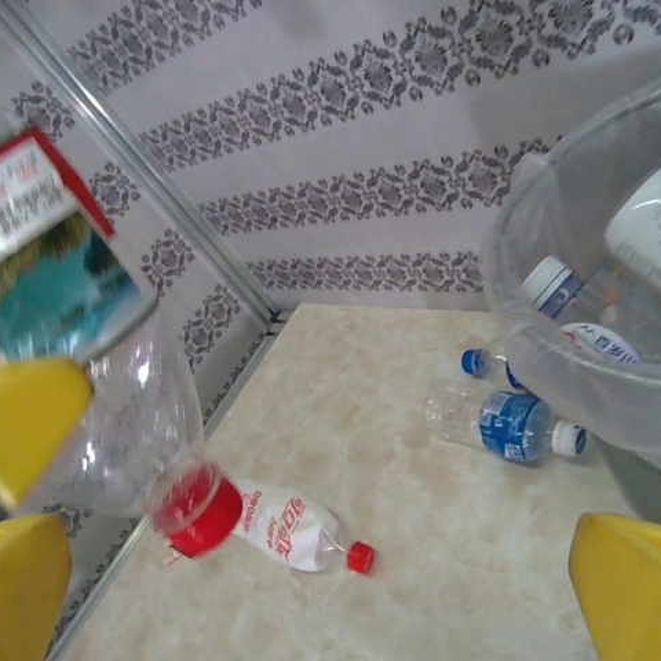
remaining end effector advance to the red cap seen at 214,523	81 mm
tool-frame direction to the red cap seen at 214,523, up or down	down
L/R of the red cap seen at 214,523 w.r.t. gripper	left
